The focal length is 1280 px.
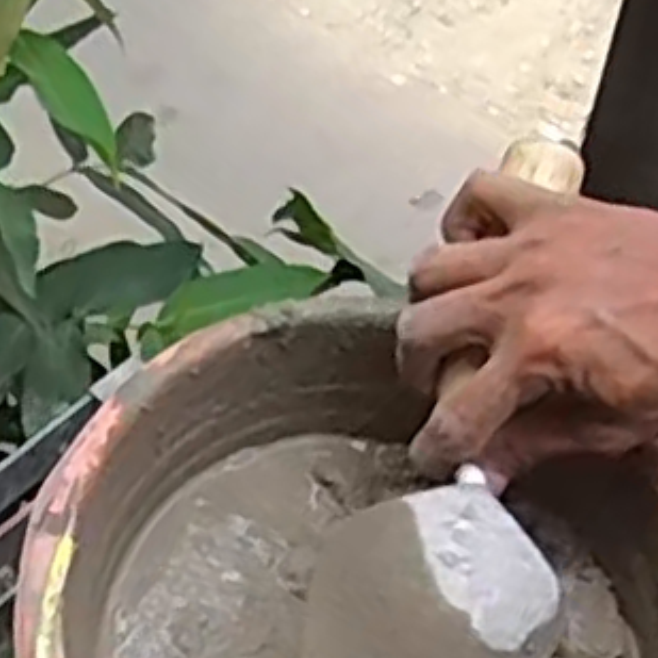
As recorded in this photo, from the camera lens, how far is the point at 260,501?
0.576m

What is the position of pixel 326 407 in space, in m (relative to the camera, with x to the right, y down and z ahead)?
(-0.001, 0.036, 0.591)

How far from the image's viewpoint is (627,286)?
465 millimetres

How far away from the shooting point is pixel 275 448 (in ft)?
1.935

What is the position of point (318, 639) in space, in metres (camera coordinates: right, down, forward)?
(-0.004, 0.113, 0.467)

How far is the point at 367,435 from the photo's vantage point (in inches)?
23.84

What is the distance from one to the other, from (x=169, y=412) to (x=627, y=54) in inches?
33.33

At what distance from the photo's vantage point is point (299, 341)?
563mm

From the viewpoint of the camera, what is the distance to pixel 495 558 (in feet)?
1.555

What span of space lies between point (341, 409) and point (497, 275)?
0.456 feet

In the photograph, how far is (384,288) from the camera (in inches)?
65.66

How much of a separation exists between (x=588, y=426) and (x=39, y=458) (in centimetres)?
36.8

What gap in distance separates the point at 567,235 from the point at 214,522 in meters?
0.199

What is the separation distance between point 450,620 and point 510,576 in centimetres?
2.7

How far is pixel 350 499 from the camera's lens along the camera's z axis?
0.581 meters

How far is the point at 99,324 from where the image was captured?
1.443 m

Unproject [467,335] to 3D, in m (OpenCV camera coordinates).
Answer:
(0.052, 0.002, 0.480)
